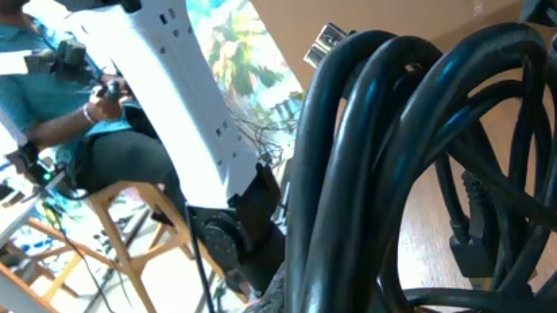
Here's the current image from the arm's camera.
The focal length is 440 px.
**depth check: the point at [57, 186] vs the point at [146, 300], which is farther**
the point at [146, 300]

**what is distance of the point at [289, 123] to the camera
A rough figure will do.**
3.0 m

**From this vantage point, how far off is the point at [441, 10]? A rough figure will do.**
0.9 m

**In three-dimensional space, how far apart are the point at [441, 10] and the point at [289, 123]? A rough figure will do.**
2.1 m

